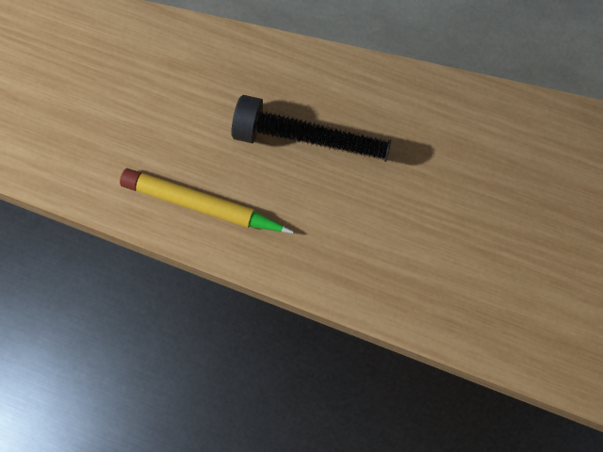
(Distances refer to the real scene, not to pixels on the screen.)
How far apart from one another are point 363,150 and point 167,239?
0.465 feet

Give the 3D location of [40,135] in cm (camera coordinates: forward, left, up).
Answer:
(63.5, 17.8, 6.2)

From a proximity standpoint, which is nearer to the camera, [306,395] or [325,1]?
[325,1]

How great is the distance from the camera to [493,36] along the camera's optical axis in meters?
0.591

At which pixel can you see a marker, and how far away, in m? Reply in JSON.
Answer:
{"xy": [197, 201], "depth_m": 0.610}

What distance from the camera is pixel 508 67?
62.7 cm

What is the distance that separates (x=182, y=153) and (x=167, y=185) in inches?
1.19

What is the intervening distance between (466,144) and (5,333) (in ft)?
3.292

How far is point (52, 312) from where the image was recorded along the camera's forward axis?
144.0 cm

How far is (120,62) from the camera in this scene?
25.54 inches

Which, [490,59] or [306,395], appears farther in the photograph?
[306,395]

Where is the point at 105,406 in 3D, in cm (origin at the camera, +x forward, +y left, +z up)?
(140.4, 29.5, -27.1)

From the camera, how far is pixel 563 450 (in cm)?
138.6

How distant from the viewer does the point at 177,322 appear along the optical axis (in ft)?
4.709

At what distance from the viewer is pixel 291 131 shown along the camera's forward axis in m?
0.615

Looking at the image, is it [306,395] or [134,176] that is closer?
[134,176]

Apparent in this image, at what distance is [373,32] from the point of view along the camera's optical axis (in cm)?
62.5

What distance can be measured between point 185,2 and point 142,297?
0.856 m
